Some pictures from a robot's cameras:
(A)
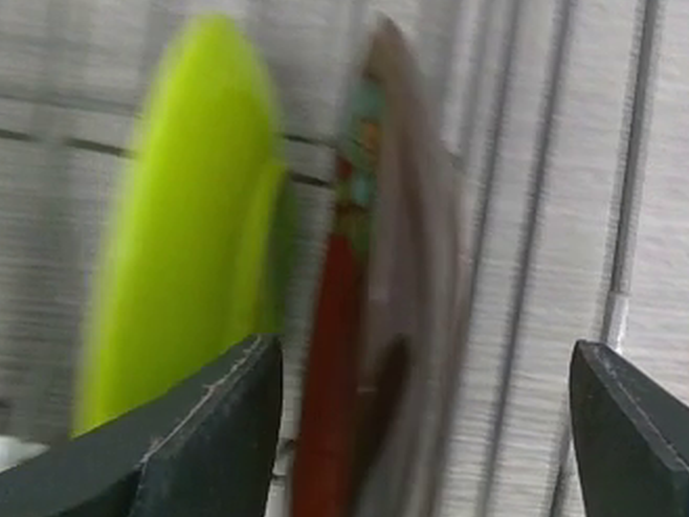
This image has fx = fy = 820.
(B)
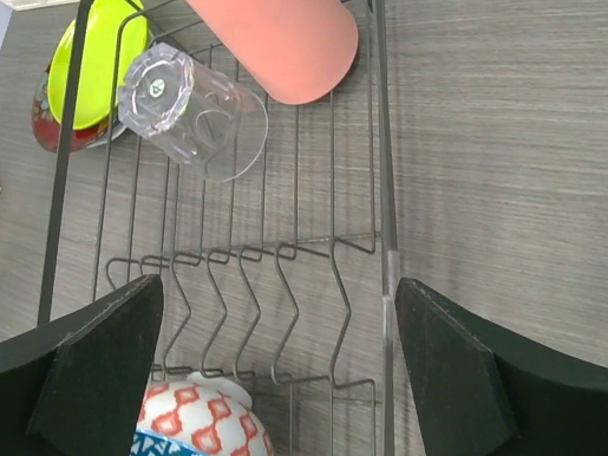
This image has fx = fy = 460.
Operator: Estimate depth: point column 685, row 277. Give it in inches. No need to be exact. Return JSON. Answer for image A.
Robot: {"answer_in": 11}
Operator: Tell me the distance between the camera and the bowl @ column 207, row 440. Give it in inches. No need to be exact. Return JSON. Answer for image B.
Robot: {"answer_in": 9}
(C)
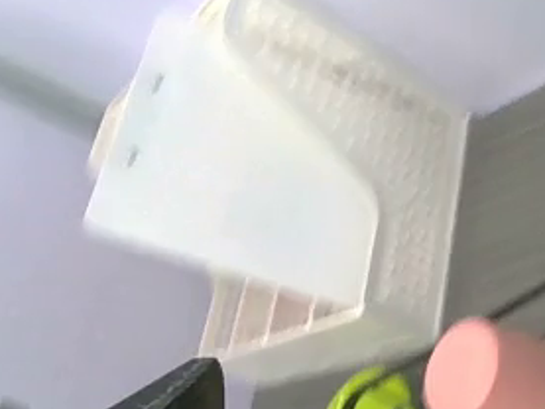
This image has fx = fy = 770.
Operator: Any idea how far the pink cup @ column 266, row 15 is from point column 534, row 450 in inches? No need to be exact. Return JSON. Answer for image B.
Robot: {"answer_in": 11}
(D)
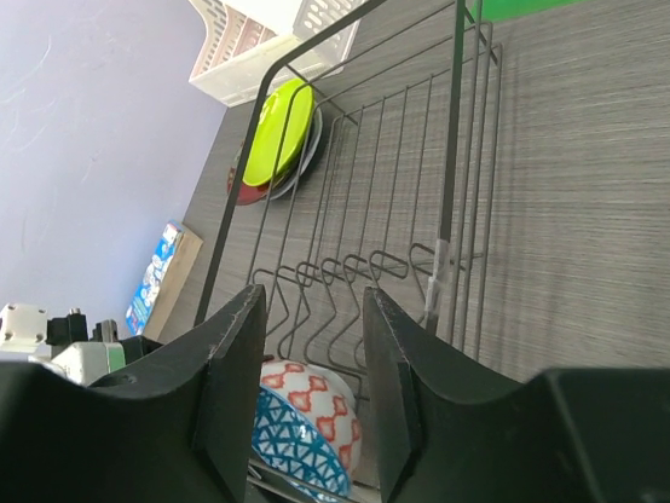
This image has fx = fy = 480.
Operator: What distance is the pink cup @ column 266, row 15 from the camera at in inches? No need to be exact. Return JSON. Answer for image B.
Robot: {"answer_in": 11}
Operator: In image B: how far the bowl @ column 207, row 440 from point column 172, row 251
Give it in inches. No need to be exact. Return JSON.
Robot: {"answer_in": 8}
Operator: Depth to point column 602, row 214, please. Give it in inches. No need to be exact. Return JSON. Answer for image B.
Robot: {"answer_in": 11}
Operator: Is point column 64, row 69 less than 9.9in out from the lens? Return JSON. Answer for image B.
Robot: {"answer": false}
